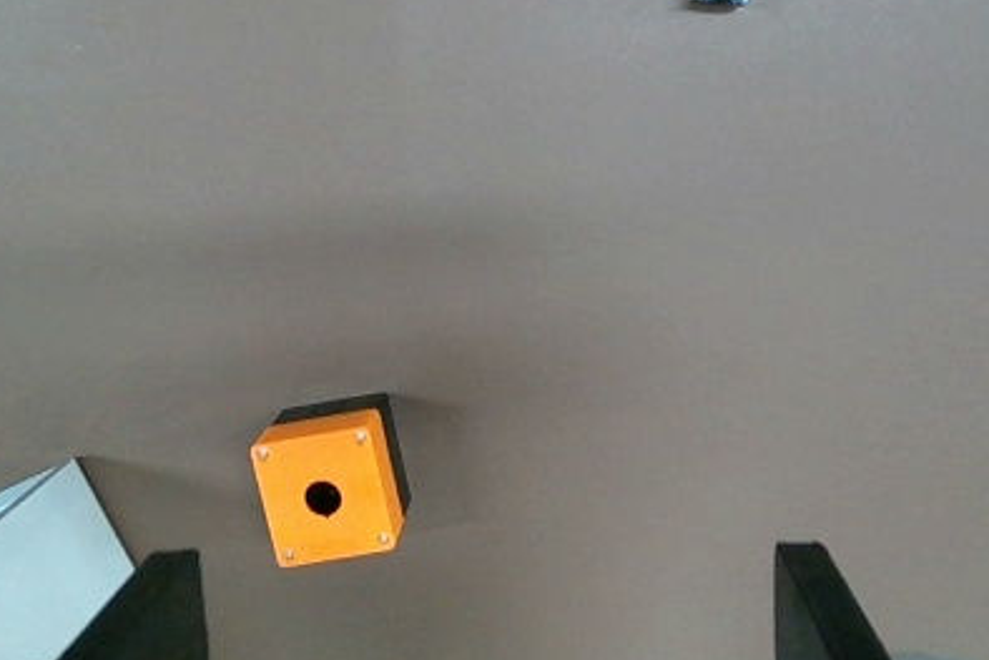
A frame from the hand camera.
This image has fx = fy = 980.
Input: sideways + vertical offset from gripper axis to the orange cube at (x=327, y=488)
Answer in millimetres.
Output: left: 120 mm / down: 153 mm
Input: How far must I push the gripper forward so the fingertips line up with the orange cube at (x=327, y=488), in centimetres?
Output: 40.0 cm
